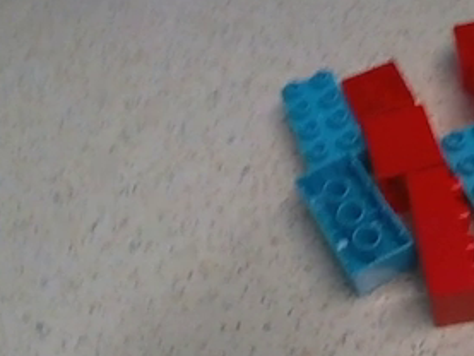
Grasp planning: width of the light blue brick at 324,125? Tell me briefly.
roughly 0.031 m
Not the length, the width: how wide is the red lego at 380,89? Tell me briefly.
Looks like 0.031 m.
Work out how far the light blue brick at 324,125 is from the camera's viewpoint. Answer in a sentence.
The light blue brick at 324,125 sits about 0.346 m away.
